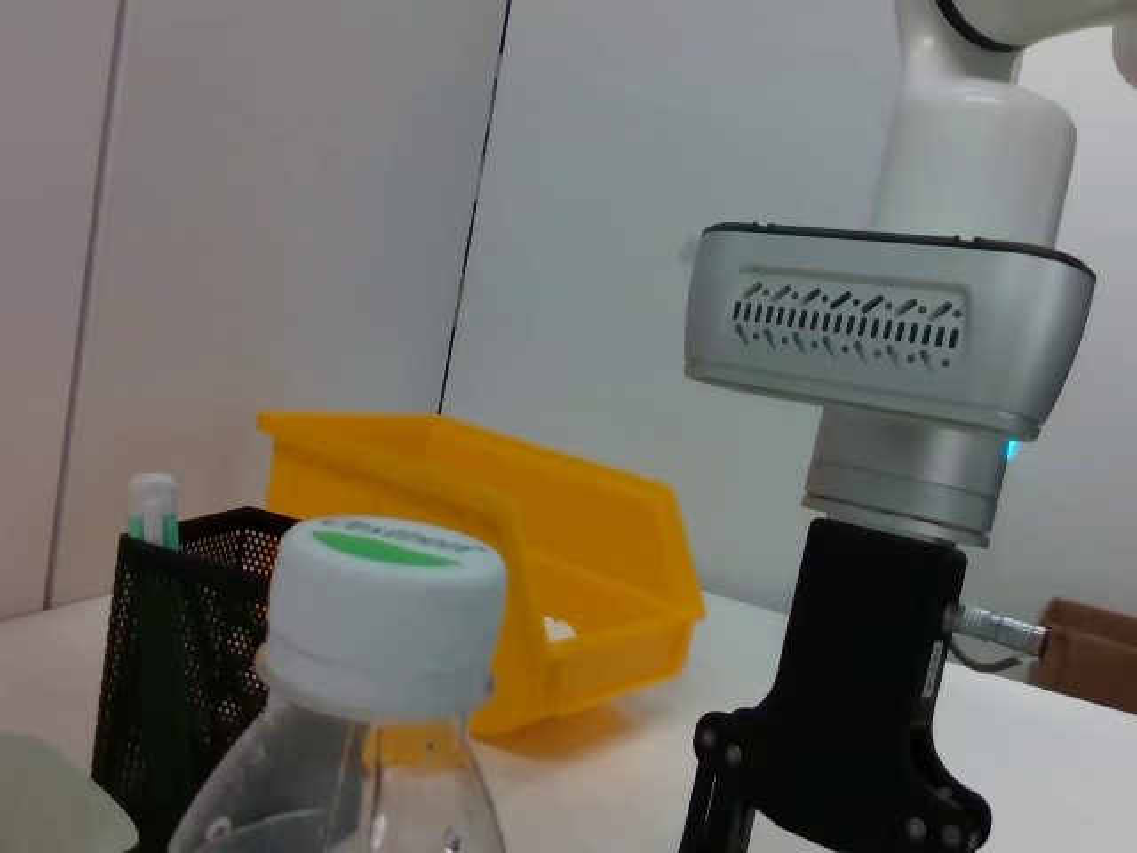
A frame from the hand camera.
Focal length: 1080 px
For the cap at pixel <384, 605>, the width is 3 centimeters.
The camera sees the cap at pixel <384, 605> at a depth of 13 centimeters.
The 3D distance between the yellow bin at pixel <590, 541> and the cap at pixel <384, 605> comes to 51 centimeters.
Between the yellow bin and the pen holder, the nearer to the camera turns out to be the pen holder.
